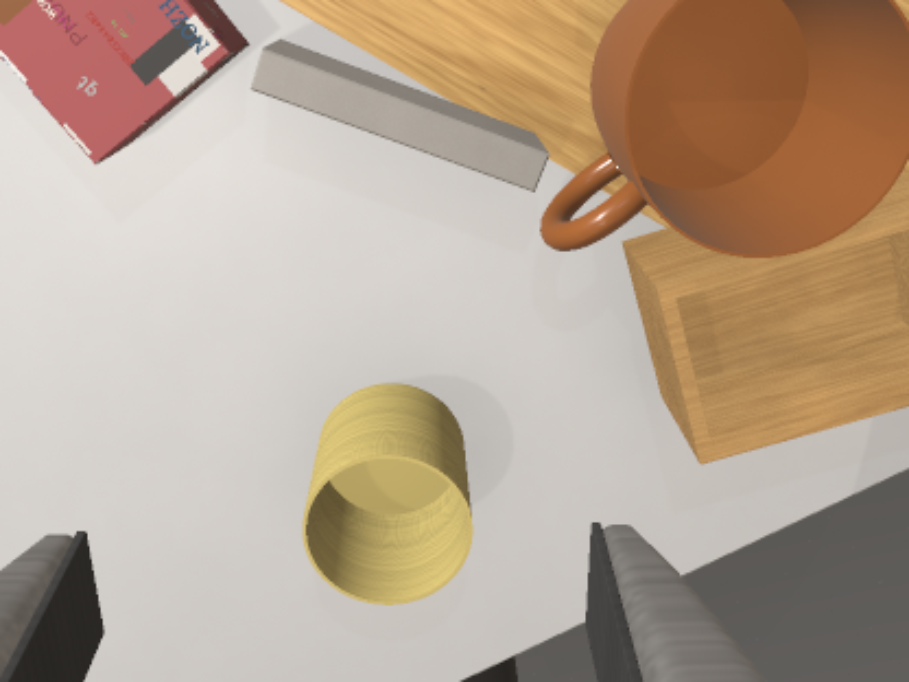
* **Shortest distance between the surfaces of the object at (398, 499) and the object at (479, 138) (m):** 0.102
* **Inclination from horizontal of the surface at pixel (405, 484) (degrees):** 0
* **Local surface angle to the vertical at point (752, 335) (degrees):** 90
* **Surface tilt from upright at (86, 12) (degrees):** 90
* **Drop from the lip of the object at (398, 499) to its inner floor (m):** 0.066
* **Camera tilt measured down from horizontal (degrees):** 70
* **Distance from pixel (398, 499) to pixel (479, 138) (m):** 0.174
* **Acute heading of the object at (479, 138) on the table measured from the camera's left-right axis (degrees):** 20
